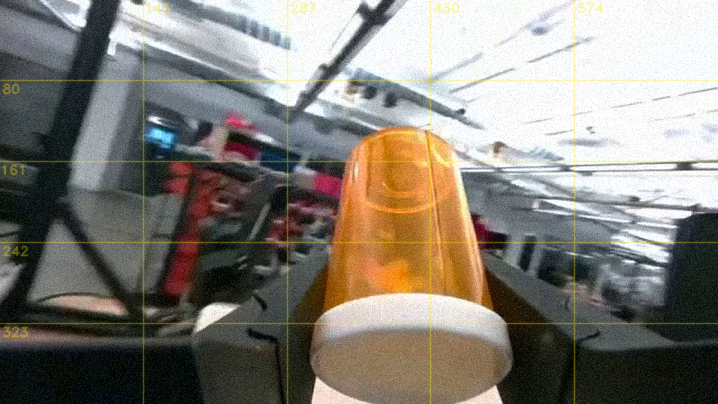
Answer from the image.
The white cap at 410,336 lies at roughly seven centimetres from the camera.
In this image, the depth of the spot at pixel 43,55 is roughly three hundred eighty-five centimetres.
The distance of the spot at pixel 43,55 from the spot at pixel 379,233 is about five hundred thirty-one centimetres.
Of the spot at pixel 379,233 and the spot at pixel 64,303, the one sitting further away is the spot at pixel 64,303.
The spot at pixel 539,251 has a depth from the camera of four hundred fifty-nine centimetres.
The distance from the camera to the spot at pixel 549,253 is four hundred fifty-eight centimetres.
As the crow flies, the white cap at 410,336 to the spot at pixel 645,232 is five hundred eighty centimetres.
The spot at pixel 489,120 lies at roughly four hundred thirty-four centimetres from the camera.
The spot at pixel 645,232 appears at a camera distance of four hundred fifty-eight centimetres.
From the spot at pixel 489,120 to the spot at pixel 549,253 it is one hundred eighty-four centimetres.
